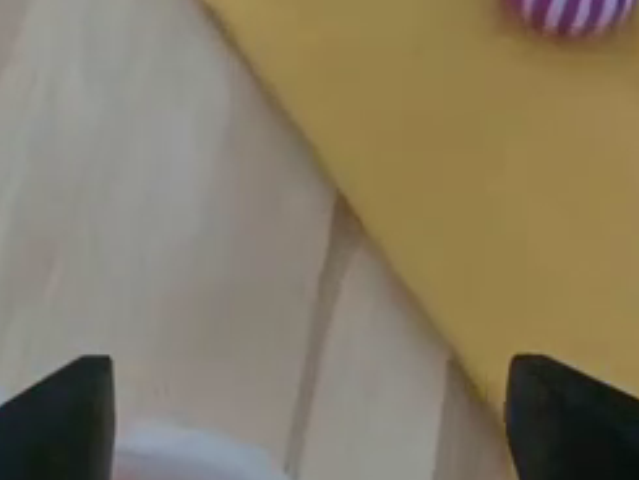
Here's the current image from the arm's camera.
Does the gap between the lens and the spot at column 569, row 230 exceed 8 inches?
yes
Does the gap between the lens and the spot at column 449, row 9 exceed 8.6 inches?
yes
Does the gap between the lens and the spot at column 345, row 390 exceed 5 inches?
yes
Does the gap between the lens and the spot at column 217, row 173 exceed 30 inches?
no
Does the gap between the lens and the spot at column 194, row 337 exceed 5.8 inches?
yes
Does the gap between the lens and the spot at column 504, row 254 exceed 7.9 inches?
yes
